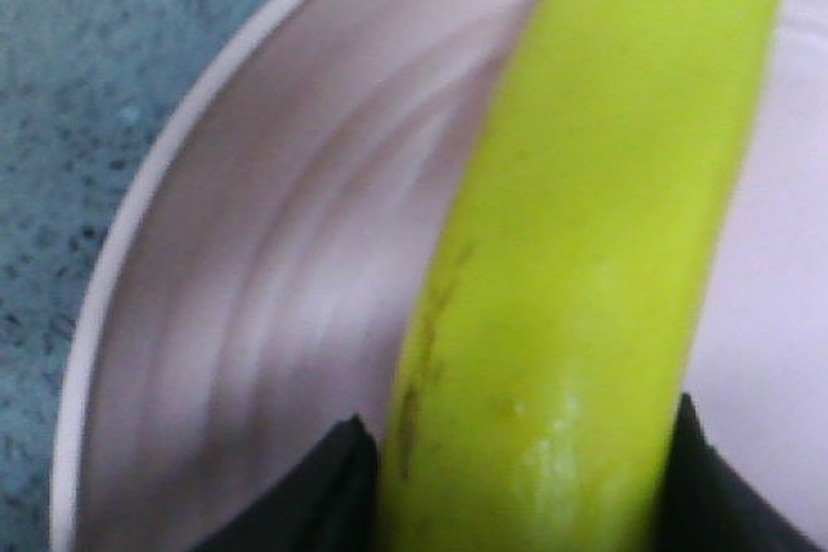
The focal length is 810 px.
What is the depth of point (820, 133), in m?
0.14
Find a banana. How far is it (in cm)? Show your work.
Location: (550, 335)
Edge pixels: (414, 315), (684, 365)
Size in the image = √((684 − 414)² + (365 − 315)²) = 275 px
Actual size ≈ 3.7 cm
Depth = focal length × actual size / size in the image = 810 × 3.7 / 275 = 10.9 cm
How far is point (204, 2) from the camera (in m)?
0.14
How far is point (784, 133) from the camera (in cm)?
14.4
